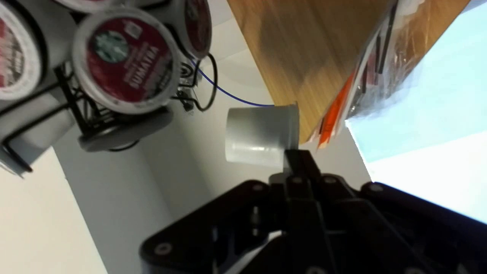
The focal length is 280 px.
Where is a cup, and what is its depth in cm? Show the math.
Location: (258, 135)
Opposite edges: (225, 134), (298, 138)
Size in pixels = √((298 − 225)² + (138 − 134)²) = 73 px
True size ≈ 4.8 cm
Distance = focal length × true size / size in pixels = 280 × 4.8 / 73 = 18.4 cm
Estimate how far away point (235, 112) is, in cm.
18.8
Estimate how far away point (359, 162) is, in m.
0.94
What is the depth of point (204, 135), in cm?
90.5
